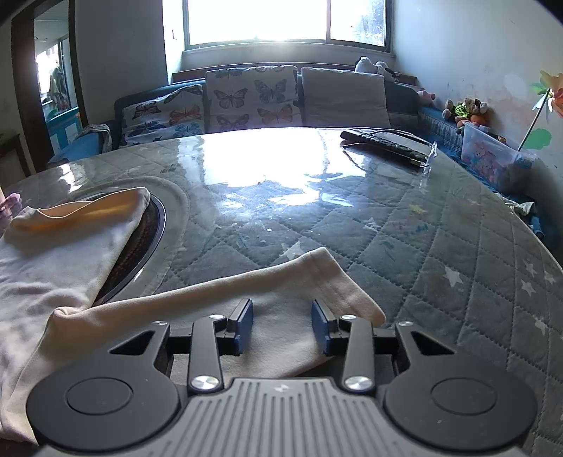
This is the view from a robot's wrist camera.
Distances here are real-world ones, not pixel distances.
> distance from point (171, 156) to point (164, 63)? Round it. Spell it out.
Sixty-seven inches.
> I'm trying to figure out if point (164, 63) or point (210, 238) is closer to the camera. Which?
Point (210, 238).
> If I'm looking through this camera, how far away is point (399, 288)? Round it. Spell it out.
Seven inches.
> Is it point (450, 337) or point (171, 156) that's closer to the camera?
Point (450, 337).
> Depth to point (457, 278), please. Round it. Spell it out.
Seven inches.
